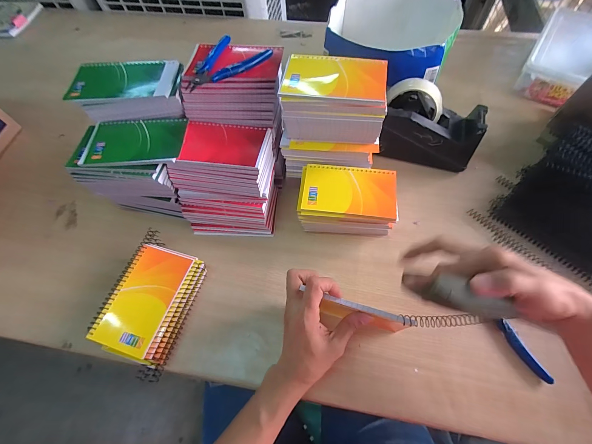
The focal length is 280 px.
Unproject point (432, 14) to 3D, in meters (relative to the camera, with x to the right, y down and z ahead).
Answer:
(0.265, -0.402, 0.543)

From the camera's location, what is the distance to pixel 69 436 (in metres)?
1.17

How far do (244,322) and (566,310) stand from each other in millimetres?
336

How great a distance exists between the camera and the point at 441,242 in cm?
30.8

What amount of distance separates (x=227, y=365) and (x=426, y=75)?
0.55 metres

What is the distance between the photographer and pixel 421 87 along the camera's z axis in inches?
17.12

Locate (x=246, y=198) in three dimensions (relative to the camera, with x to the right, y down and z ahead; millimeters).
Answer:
(-70, -34, 397)

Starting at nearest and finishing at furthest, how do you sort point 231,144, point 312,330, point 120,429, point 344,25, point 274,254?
point 312,330, point 231,144, point 274,254, point 344,25, point 120,429

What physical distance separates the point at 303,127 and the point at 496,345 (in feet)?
1.25

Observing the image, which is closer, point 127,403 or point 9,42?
point 9,42

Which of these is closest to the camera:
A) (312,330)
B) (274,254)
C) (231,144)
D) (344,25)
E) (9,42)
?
(312,330)

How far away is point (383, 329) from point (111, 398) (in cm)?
142.4

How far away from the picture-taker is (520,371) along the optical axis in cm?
34.4

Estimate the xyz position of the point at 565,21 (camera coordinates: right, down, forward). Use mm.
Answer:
(592, -442, 616)

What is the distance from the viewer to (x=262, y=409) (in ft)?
0.96

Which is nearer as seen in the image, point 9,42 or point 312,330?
point 312,330

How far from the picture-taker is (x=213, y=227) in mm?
451

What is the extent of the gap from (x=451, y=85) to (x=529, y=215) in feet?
1.14

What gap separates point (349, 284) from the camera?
399 millimetres

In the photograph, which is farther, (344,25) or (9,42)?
(9,42)

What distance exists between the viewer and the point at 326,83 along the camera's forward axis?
0.35 m

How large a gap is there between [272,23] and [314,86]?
22.58 inches

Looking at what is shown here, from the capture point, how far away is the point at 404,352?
356 mm
